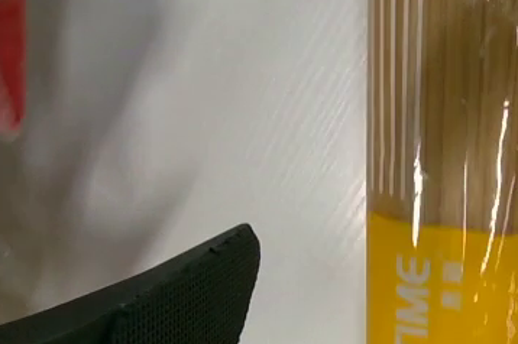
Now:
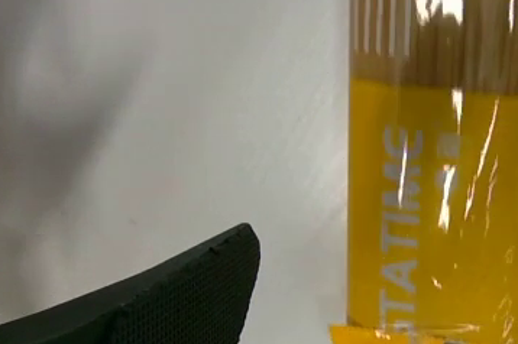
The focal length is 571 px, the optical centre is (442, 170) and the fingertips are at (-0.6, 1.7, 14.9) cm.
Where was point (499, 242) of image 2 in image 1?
out of view
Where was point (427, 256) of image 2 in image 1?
out of view
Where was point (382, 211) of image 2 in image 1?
[396, 324]
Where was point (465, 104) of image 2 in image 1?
[466, 239]
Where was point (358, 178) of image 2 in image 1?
[374, 296]
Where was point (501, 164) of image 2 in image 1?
[498, 287]
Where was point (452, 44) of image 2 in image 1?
[453, 191]
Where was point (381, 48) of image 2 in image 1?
[393, 190]
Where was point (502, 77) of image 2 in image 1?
[497, 218]
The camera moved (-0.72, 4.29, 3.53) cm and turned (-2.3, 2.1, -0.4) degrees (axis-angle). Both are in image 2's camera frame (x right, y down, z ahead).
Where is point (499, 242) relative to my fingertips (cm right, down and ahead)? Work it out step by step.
Match in image 1: out of view, so can't triangulate
Depth by eye ≈ 21.5 cm
Right of the camera = (x − centre x) × depth / focal length = (499 − 442) × 21.5 / 571 = 2.1 cm
Down from the camera = (y − centre y) × depth / focal length = (242 − 170) × 21.5 / 571 = 2.7 cm
From the fingertips = (right, down, depth) − fingertips = (2.1, 2.7, 21.5) − (-0.6, 1.7, 14.9) = (2.7, 1.0, 6.6) cm
Between the fingers? no
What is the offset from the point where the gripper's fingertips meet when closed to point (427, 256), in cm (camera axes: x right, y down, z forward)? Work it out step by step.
Match in image 1: out of view, so can't triangulate
Depth by eye ≈ 22.1 cm
Right of the camera = (x − centre x) × depth / focal length = (427 − 442) × 22.1 / 571 = -0.6 cm
Down from the camera = (y − centre y) × depth / focal length = (256 − 170) × 22.1 / 571 = 3.3 cm
From the fingertips = (right, down, depth) − fingertips = (-0.6, 3.3, 22.1) − (-0.6, 1.7, 14.9) = (0.0, 1.6, 7.2) cm
Between the fingers? no
